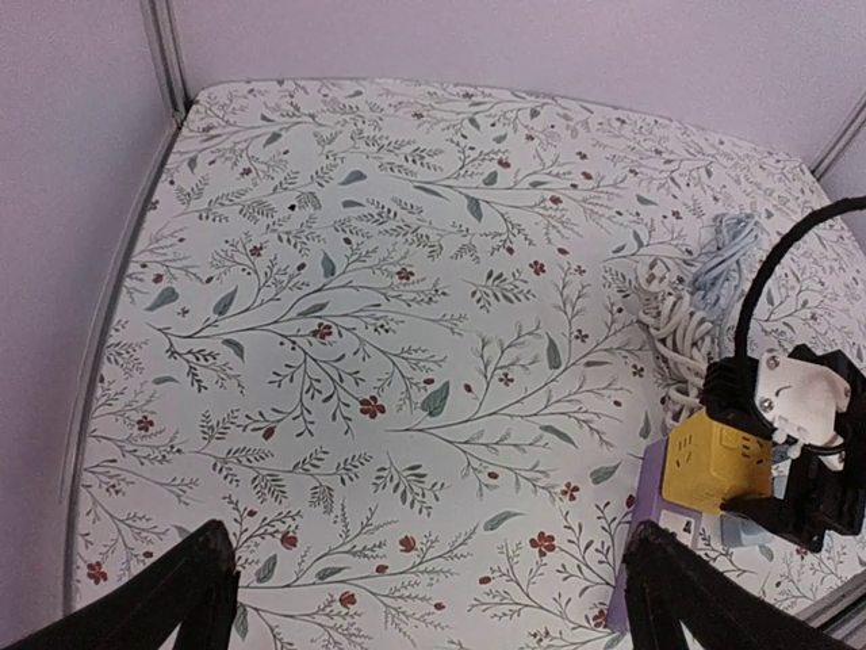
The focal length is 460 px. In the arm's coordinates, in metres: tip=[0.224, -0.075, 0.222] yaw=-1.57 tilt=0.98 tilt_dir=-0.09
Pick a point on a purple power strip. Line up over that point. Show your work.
Purple power strip: at (681, 520)
Where the gripper would land: (384, 562)
Gap right in the image ≈ 0.218 m
Gap up in the image ≈ 0.017 m
Image right, in the arm's axes = (cos(yaw), sin(yaw)) = (cos(-1.57), sin(-1.57)) = (0.001, -1.000)
Image up, in the arm's axes = (-sin(yaw), cos(yaw)) = (1.000, 0.001)
Move = gap right × image right + gap up × image up = 0.218 × (0.001, -1.000) + 0.017 × (1.000, 0.001) = (0.017, -0.218) m
New position = tip + move = (0.224, -0.075) + (0.017, -0.218) = (0.241, -0.293) m
Length of the move = √(0.017² + (-0.218)²) = 0.219 m
Lined up before moving (within 0.02 m)? 0.219 ≥ 0.02, so no
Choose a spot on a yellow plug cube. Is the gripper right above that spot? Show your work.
Yellow plug cube: at (717, 463)
Where the gripper would land: (384, 562)
Gap right in the image ≈ 0.205 m
Gap up in the image ≈ 0.046 m
Image right, in the arm's axes = (cos(yaw), sin(yaw)) = (cos(-1.57), sin(-1.57)) = (0.001, -1.000)
Image up, in the arm's axes = (-sin(yaw), cos(yaw)) = (1.000, 0.001)
Move = gap right × image right + gap up × image up = 0.205 × (0.001, -1.000) + 0.046 × (1.000, 0.001) = (0.046, -0.205) m
New position = tip + move = (0.224, -0.075) + (0.046, -0.205) = (0.270, -0.280) m
Length of the move = √(0.046² + (-0.205)²) = 0.210 m
Lined up (within 0.02 m)? 0.210 ≥ 0.02, so no
